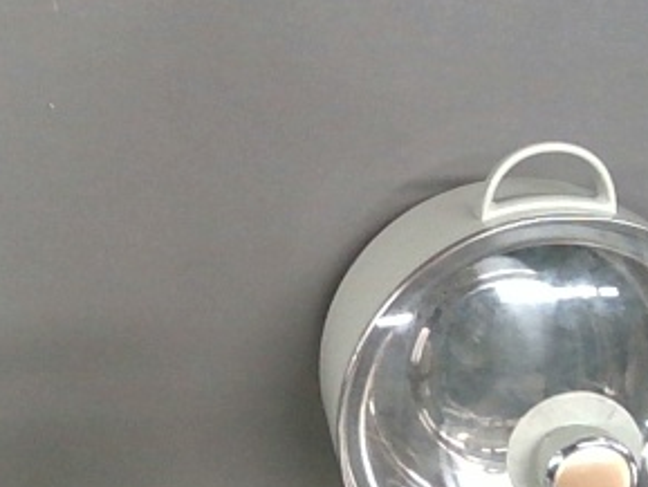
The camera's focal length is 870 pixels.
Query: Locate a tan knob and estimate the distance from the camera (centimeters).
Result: (590, 481), 42.9 cm
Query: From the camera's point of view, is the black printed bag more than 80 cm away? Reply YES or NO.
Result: Not visible.
